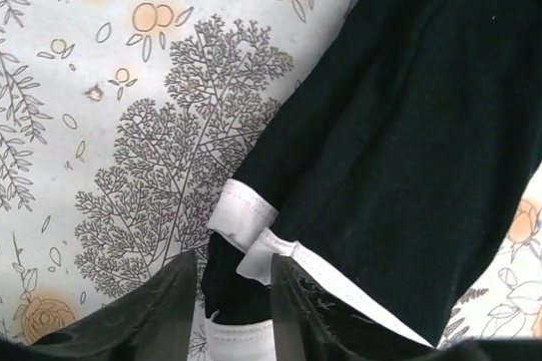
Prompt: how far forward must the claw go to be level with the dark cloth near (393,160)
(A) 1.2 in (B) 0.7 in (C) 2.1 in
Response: (A)

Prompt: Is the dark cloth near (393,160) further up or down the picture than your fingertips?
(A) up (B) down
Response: (A)

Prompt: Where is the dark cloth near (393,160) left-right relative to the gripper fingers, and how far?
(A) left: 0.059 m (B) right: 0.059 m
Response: (B)

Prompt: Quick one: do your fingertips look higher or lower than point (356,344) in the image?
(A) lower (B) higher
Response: (B)

